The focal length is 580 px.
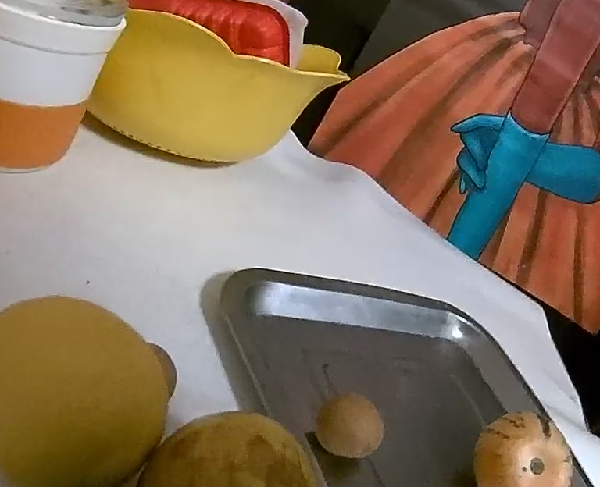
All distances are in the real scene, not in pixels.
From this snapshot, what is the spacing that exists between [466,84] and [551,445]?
2.025ft

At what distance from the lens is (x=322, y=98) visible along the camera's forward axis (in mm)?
785

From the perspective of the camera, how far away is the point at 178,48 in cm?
32.2

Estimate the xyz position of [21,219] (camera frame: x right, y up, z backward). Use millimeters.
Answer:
(-135, 17, -262)

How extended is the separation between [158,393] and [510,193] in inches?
30.49

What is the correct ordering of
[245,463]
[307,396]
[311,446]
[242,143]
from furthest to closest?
[242,143] > [307,396] > [311,446] > [245,463]

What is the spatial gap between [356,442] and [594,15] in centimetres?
75.1

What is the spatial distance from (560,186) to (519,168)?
0.252ft

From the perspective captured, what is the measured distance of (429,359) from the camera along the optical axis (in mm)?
340

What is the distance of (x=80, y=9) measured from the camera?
26.7 centimetres

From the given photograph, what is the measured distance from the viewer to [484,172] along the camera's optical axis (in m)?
0.820

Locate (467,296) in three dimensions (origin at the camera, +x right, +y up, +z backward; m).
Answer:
(0.141, -0.040, -0.474)

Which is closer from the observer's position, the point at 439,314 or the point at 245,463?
the point at 245,463

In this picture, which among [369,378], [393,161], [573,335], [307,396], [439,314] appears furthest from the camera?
[573,335]

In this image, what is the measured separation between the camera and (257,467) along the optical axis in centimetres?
12.7

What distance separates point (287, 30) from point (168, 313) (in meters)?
0.210

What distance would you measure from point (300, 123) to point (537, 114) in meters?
0.340

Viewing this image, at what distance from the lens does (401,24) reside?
72.9cm

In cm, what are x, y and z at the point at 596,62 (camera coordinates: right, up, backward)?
(42.6, 28.2, -73.2)

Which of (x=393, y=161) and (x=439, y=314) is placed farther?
(x=393, y=161)

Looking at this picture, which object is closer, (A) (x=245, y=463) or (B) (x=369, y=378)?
(A) (x=245, y=463)

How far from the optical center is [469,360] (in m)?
0.365

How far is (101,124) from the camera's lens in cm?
40.2
